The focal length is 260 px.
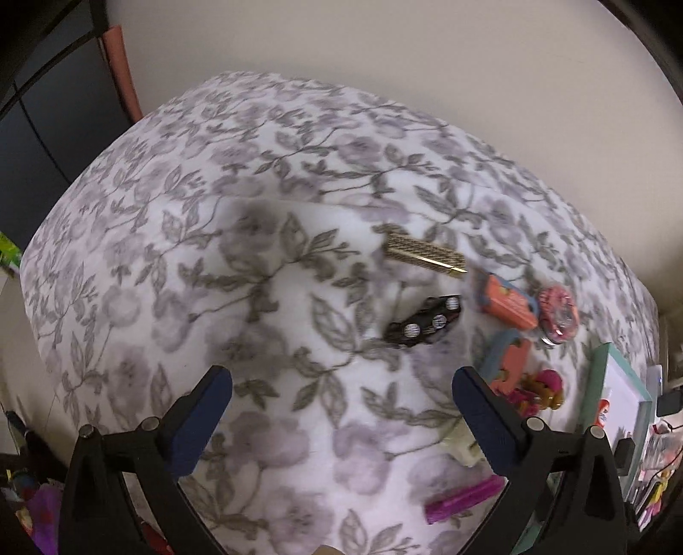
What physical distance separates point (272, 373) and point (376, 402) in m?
0.087

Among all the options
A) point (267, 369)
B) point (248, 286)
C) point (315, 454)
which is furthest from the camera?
point (248, 286)

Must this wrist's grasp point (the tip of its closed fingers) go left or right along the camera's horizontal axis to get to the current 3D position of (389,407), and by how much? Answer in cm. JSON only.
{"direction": "right", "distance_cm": 3.9}

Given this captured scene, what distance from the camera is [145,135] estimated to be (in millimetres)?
335

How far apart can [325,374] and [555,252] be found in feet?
1.123

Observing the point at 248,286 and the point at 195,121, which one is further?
the point at 195,121

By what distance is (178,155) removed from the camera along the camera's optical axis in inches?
11.92

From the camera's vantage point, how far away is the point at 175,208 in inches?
10.17

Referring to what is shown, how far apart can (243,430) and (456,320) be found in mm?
198

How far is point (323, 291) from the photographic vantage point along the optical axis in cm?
23.1

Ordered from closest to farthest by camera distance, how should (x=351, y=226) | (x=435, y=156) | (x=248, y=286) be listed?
(x=248, y=286)
(x=351, y=226)
(x=435, y=156)

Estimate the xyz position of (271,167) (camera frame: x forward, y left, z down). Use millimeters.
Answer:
(292, 86, -156)

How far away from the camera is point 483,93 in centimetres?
29.8

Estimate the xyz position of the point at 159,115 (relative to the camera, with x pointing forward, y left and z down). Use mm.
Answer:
(367, 393, -386)

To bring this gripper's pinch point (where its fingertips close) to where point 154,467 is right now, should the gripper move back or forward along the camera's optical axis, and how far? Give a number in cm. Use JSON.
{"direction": "back", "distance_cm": 8.6}

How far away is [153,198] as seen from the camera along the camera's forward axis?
0.267 metres

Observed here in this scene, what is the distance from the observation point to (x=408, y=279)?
24.2 centimetres

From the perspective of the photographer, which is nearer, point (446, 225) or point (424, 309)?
point (424, 309)

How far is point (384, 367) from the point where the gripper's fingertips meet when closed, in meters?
0.090

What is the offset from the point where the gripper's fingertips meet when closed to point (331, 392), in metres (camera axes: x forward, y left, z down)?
(0.068, 0.007, 0.043)

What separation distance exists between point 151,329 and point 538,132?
61.3cm

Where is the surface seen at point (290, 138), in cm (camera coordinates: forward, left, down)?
(31.9, 7.1, -21.8)

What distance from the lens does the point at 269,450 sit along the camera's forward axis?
0.574ft

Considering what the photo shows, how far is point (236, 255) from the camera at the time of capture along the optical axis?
239 millimetres

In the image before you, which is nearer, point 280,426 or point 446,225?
point 280,426

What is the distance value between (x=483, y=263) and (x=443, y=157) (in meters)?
0.178

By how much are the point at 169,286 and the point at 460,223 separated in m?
0.321
